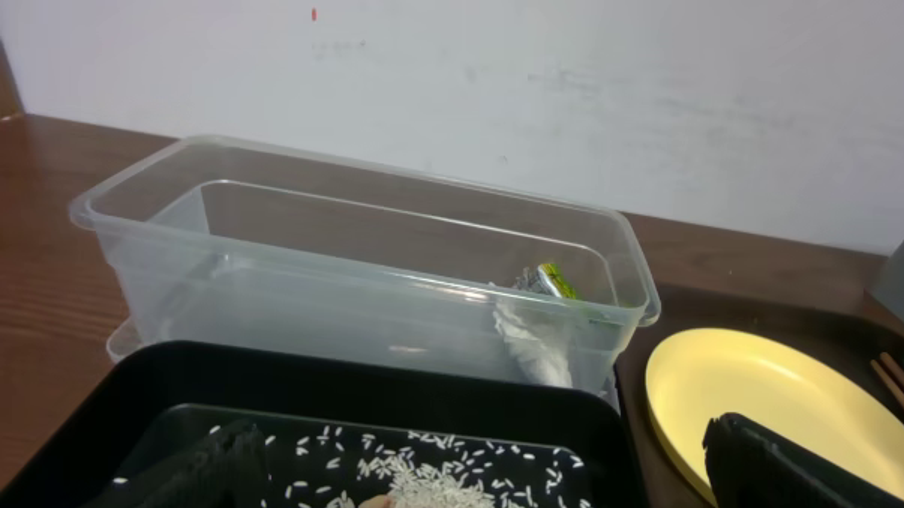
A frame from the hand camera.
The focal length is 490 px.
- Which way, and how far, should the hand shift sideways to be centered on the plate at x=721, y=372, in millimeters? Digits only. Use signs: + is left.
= -185
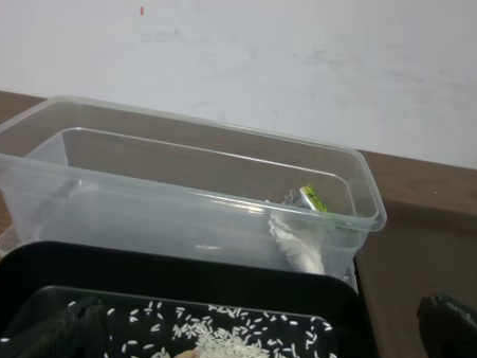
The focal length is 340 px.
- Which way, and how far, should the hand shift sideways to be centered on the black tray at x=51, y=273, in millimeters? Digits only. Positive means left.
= 166
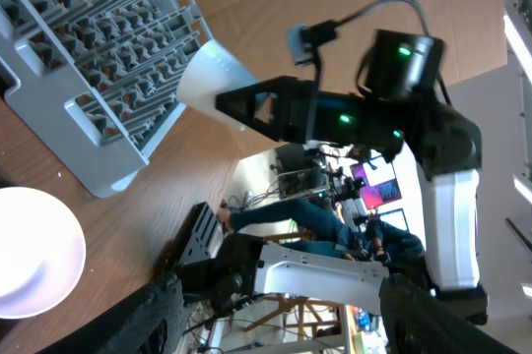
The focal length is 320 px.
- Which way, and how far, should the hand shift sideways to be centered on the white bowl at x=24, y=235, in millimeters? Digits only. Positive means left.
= 266
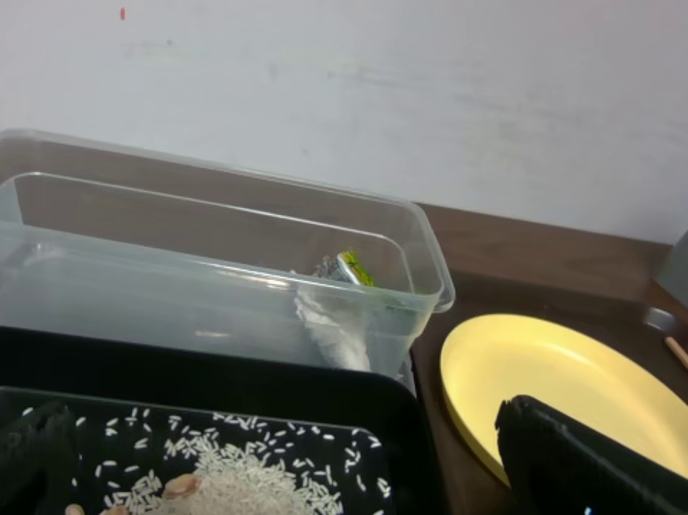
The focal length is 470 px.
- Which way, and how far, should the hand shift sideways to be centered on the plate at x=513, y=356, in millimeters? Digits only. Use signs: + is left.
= -185
